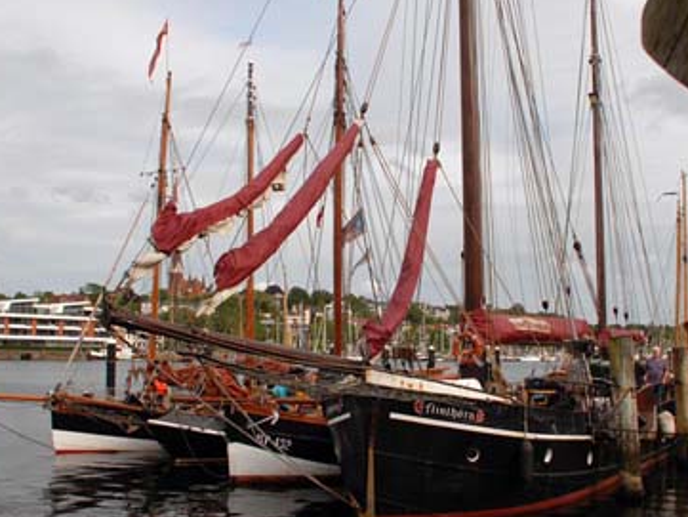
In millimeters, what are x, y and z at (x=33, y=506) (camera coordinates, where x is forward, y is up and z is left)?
(24985, -6543, 8186)

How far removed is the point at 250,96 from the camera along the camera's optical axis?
39621mm

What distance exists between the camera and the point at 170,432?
31135mm

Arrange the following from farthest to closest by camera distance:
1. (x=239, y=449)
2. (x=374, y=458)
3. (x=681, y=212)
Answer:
1. (x=681, y=212)
2. (x=239, y=449)
3. (x=374, y=458)

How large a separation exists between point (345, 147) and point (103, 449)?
766 inches

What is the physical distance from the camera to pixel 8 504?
2563 centimetres

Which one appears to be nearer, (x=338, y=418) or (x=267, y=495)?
(x=338, y=418)

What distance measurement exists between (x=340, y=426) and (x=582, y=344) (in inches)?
300

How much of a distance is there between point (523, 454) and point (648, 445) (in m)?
9.83

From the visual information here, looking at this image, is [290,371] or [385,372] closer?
[385,372]

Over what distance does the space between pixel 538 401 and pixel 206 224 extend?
29.8 feet

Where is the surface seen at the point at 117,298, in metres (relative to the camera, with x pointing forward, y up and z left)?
(18.15, -0.77, 4.37)

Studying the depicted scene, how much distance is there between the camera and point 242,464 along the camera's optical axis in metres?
28.1

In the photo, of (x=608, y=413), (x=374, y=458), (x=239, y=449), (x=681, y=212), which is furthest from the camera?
(x=681, y=212)

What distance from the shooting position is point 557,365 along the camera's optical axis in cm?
3363

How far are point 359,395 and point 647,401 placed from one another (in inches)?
566

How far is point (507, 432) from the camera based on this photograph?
63.0ft

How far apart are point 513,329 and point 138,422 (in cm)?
1736

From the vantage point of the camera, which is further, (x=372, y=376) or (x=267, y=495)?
(x=267, y=495)

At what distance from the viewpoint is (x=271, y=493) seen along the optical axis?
26.3 metres

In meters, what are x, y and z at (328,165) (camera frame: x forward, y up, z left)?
(21.31, 2.15, 0.35)

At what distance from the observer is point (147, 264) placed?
1846 centimetres

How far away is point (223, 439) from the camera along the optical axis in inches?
1249
